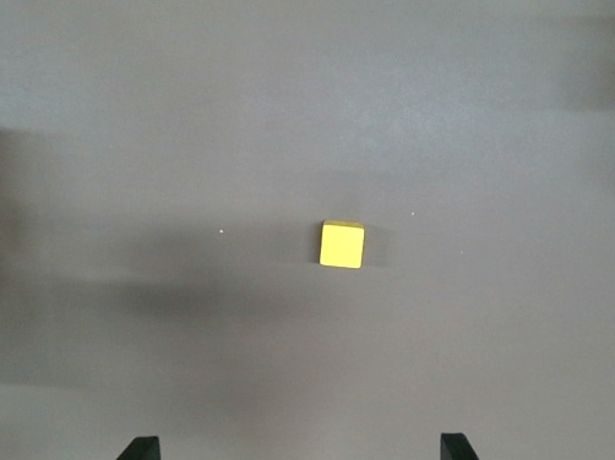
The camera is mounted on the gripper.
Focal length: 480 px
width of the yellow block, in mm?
about 48 mm
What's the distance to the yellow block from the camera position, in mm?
about 557 mm
